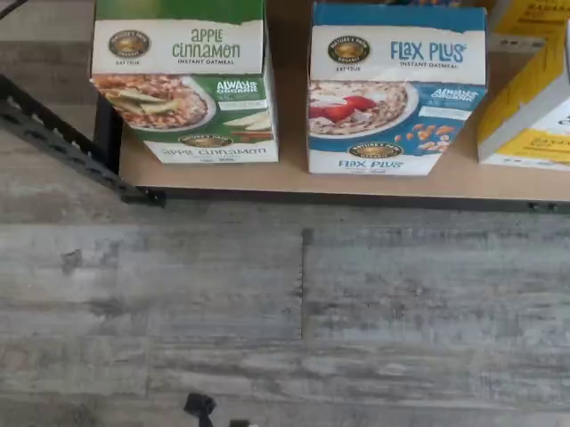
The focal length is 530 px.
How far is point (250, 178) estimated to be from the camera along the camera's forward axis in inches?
22.75

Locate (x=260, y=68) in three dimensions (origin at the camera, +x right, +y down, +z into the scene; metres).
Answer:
(-0.023, -0.110, 0.381)

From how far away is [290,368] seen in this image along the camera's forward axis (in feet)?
2.05

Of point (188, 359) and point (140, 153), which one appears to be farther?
point (188, 359)

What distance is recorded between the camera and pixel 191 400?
625mm

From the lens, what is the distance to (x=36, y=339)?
2.110 ft

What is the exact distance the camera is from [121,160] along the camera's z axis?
1.920 feet

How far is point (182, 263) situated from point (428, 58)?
0.39 m

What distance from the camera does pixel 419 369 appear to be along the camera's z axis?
2.029 feet

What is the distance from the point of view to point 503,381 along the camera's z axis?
61.3 cm

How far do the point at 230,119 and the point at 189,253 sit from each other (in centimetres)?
24.8

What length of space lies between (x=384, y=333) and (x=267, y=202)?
8.19 inches

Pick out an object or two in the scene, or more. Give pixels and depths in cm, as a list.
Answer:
- green-fronted carton (183, 79): 38.2 cm
- bottom shelf (295, 182): 57.6 cm
- tilted yellow carton (534, 107): 43.3 cm

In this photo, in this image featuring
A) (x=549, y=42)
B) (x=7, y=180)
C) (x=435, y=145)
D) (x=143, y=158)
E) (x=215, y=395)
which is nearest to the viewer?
(x=549, y=42)

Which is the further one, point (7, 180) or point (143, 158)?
point (7, 180)

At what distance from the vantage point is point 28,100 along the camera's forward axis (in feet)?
1.35

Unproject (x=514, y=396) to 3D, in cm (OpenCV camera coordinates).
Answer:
(25.0, 19.5, 61.0)

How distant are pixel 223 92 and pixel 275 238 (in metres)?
0.28
